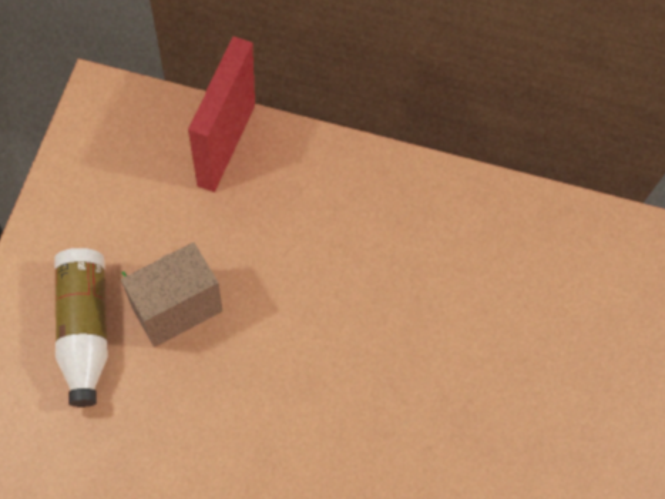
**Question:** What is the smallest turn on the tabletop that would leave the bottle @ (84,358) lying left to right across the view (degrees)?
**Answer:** 84

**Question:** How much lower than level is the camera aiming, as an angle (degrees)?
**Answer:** 65

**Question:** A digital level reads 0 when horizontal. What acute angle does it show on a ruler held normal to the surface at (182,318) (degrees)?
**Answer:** 0

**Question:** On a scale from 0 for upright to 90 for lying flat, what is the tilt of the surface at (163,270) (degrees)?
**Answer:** 90

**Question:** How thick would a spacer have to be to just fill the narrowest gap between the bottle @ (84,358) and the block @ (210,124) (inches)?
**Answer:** 5.7

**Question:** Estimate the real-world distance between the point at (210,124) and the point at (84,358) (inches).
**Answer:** 11.1

